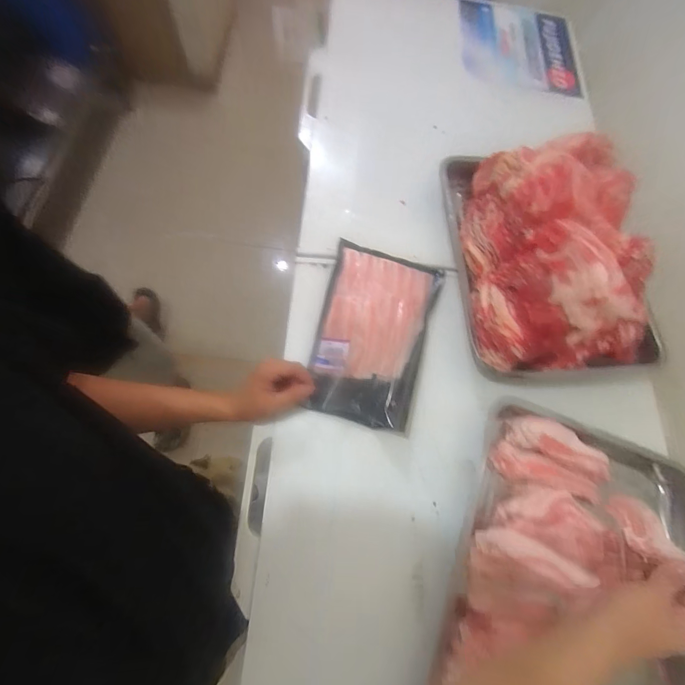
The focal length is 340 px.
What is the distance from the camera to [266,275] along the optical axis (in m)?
1.79

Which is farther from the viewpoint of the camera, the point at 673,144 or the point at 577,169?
the point at 673,144

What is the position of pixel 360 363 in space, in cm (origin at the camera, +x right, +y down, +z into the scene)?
(2.9, 3.2, 55.1)

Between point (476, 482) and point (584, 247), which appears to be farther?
point (476, 482)

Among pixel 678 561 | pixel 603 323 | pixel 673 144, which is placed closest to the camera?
pixel 678 561

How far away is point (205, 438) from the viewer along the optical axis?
0.81m

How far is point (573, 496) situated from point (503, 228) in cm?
42.8

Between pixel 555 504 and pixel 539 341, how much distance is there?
23.3 cm

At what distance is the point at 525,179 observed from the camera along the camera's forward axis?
0.50m

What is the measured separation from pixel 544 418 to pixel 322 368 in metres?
0.35

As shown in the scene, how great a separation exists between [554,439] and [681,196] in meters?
0.71

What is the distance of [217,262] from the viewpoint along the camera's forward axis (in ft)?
6.48

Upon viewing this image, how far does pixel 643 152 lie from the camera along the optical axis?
76.0cm

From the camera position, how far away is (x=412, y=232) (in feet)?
2.16

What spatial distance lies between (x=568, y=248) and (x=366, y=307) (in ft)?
0.97

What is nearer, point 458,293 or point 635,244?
point 635,244

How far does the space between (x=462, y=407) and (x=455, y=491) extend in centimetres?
12.5

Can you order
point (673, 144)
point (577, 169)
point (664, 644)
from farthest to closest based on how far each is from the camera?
point (673, 144)
point (577, 169)
point (664, 644)

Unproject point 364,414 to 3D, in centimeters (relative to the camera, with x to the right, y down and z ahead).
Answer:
(3.4, 10.8, 52.6)

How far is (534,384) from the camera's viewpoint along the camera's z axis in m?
0.57

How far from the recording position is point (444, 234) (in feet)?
2.10

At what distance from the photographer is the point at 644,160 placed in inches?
30.13

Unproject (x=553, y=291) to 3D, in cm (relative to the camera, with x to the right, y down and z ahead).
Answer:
(29.5, -7.2, 46.5)
